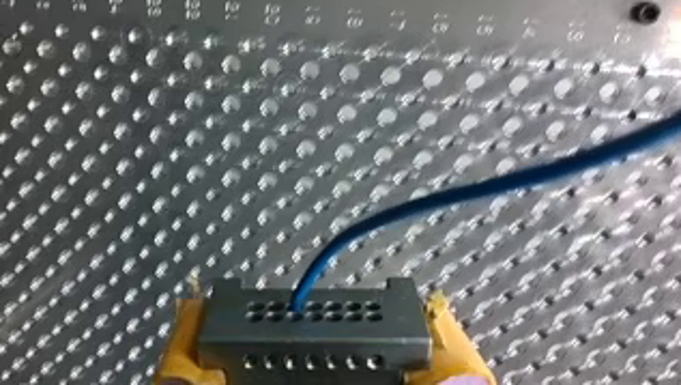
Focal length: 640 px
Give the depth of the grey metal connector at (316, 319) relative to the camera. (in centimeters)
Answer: 11.7
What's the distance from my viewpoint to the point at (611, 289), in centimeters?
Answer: 33.8
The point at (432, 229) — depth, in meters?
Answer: 0.339
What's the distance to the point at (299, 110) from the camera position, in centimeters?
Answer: 32.9
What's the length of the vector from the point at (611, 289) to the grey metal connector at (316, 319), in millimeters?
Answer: 264
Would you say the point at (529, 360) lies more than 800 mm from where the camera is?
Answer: No.
